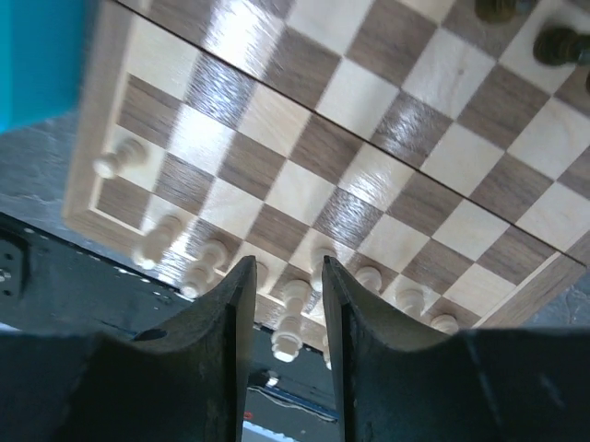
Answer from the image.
<question>Note to self: check how much farther the surface at (107, 100) is from the camera than the surface at (207, 349).
(a) 1 inch (b) 2 inches (c) 5 inches</question>
<answer>(c) 5 inches</answer>
<question>Note to self: check how much farther the surface at (285, 333) is from the camera than the surface at (417, 53). Answer in inches. No need to be exact.</question>
<answer>1 inch</answer>
<question>Note to self: check how much farther the surface at (255, 398) is from the camera than the surface at (207, 139).
(a) 7 inches (b) 5 inches</question>
<answer>(b) 5 inches</answer>
